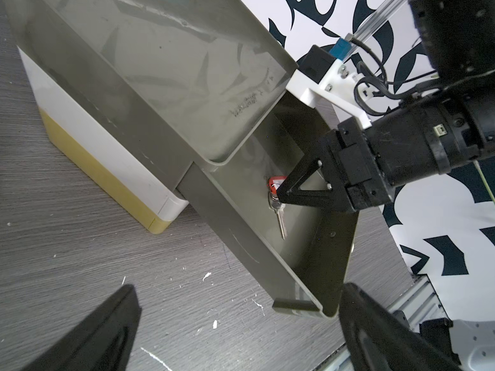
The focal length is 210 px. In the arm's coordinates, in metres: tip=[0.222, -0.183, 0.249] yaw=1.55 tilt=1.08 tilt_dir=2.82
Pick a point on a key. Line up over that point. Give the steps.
Key: at (279, 212)
Going straight down, the gripper lands at: (145, 306)
Error right in the picture ~ 0.107 m
Error up in the picture ~ 0.087 m
Picture right, in the arm's axes = (cos(yaw), sin(yaw)) = (cos(1.55), sin(1.55)) = (0.021, 1.000)
Picture up, in the arm's axes = (-sin(yaw), cos(yaw)) = (-1.000, 0.021)
Move = error right * picture right + error up * picture up = 0.107 * (0.021, 1.000) + 0.087 * (-1.000, 0.021) = (-0.085, 0.109) m
Target = tip + move = (0.222, -0.183) + (-0.085, 0.109) = (0.137, -0.074) m
Distance to move = sqrt((-0.085)**2 + 0.109**2) = 0.138 m
Lined up to begin with (within 0.02 m)? 0.138 >= 0.02, so no
